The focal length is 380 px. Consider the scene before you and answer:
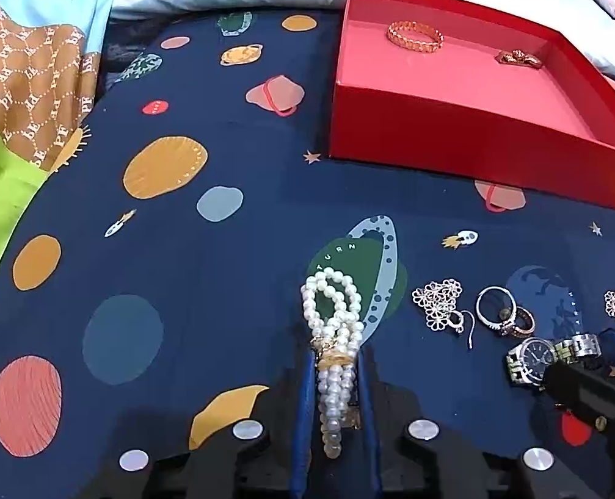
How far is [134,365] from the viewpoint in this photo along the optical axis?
14.0 cm

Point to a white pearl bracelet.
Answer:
(331, 302)

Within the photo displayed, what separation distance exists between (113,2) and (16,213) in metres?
0.26

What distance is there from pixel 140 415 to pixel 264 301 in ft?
0.24

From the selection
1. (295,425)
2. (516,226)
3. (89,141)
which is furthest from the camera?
(89,141)

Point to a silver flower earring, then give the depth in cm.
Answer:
[437, 297], 16.3 cm

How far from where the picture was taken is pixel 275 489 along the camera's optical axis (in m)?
0.06

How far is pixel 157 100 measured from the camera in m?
0.25

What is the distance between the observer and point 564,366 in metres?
0.12

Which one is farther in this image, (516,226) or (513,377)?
(516,226)

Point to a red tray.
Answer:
(487, 156)

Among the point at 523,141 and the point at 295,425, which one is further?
the point at 523,141

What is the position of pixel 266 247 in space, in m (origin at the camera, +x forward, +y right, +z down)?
(0.176, -0.019, -0.001)

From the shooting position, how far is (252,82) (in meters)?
0.26

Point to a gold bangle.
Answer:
(416, 36)

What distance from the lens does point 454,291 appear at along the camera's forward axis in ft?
0.54

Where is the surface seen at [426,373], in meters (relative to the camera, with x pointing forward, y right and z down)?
(0.144, 0.049, 0.051)

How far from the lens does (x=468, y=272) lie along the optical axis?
0.17 meters

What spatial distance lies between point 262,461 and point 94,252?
0.15 m

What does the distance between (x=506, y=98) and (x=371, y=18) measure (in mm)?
164

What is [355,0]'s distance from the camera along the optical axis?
1.048 ft
